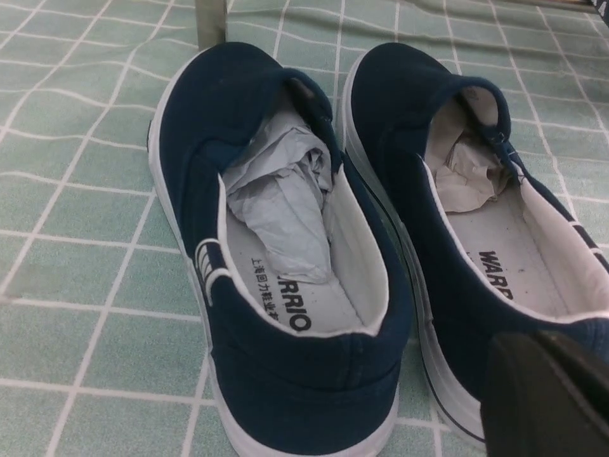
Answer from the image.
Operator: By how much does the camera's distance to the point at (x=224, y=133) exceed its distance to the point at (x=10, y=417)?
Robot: 3.4 centimeters.
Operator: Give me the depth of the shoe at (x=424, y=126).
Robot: 26.2 centimeters.
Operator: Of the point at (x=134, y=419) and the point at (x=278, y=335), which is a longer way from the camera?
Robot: The point at (x=134, y=419).
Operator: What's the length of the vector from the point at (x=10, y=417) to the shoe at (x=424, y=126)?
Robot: 20.9 centimeters.
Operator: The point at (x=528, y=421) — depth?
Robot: 8.8 centimeters.
